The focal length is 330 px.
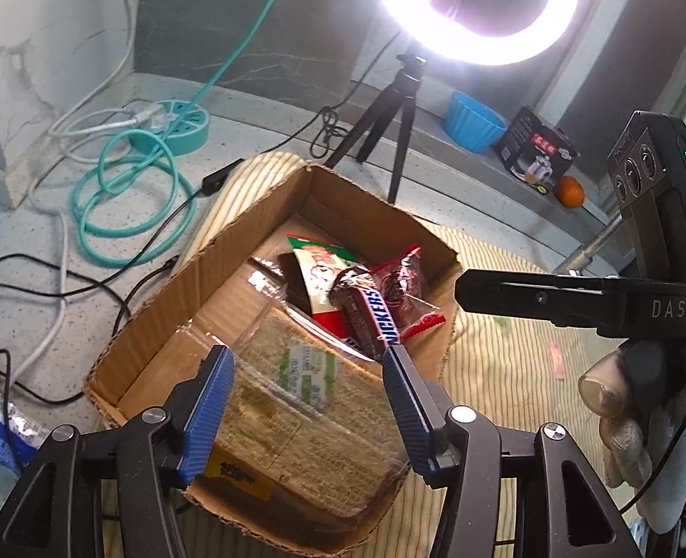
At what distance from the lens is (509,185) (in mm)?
525

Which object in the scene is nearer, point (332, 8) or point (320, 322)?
point (320, 322)

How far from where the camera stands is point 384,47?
44.4 cm

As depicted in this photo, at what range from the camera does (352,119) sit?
1.517 feet

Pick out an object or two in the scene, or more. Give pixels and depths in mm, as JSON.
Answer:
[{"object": "cardboard box", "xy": [219, 253], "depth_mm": 213}, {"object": "tripod", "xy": [391, 101], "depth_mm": 354}, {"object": "teal hose coil", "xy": [129, 200], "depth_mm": 297}, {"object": "wrapped tan bread pack", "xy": [310, 408], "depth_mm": 157}]

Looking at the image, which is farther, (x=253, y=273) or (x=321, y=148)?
(x=321, y=148)

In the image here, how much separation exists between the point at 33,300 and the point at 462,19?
0.521m

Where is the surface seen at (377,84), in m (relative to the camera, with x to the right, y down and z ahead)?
(0.069, -0.347, 0.511)

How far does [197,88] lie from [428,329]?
0.473 metres

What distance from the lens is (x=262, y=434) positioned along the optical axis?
0.491ft

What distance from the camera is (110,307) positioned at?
228mm

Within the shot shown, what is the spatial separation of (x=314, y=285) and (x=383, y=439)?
0.412ft

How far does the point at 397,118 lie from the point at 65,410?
549 millimetres

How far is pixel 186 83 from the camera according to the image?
0.404m

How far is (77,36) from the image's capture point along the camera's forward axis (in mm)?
212

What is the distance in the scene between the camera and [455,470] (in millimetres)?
66

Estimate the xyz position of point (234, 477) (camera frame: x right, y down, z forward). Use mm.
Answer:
(-62, 121, 162)
